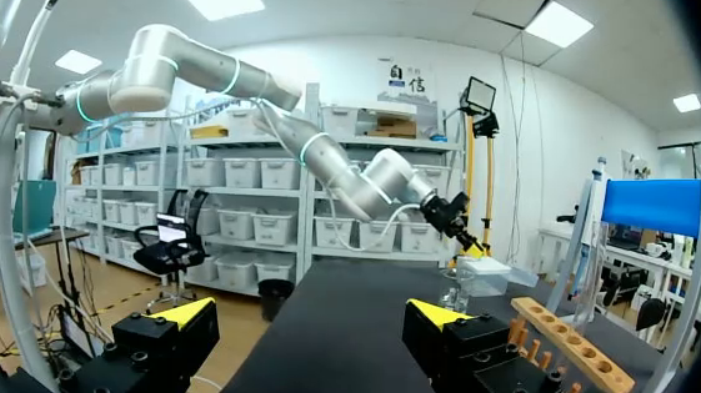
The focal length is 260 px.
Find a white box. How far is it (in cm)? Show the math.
Location: (278, 174)
Edges: (261, 174), (299, 174)
Size in the image = 299 - 261 = 38 px
Physical size ≈ 29.3 cm
Distance from the camera = focal length · physical size / size in the image = 260 · 29.3 / 38 = 200.5 cm
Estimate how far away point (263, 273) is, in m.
2.08
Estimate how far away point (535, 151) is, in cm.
199.3
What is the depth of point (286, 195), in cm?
197.5
